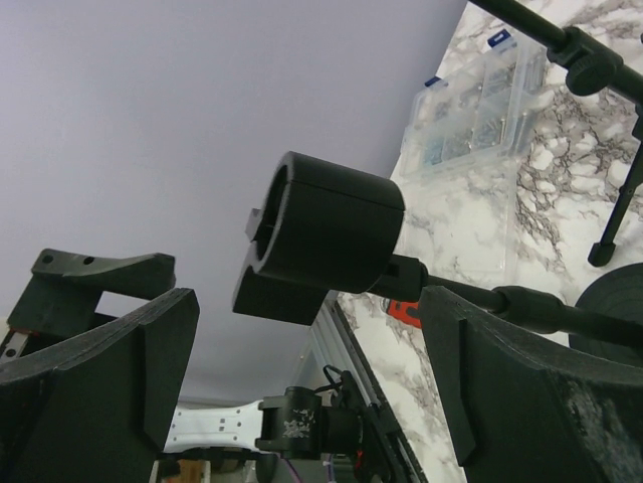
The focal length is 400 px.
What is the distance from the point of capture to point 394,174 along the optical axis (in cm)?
68.1

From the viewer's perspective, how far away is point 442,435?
43.4cm

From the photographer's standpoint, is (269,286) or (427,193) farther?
(427,193)

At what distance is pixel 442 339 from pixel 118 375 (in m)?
0.090

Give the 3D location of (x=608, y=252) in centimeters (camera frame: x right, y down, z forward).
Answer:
(22.6, 0.7, 31.0)

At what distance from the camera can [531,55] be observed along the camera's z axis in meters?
0.429

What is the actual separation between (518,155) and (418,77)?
308 mm

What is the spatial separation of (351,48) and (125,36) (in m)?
0.334

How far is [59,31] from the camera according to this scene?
529mm

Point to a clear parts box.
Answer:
[472, 112]

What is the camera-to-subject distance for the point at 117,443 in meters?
0.091

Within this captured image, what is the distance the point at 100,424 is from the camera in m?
0.085

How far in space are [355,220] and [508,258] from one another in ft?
1.108

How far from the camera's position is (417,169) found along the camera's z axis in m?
0.558

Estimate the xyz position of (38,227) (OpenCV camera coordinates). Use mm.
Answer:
(-454, -25, 619)

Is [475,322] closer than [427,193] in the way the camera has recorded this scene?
Yes

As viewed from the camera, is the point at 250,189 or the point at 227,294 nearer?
the point at 250,189

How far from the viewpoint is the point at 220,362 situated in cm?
81.0
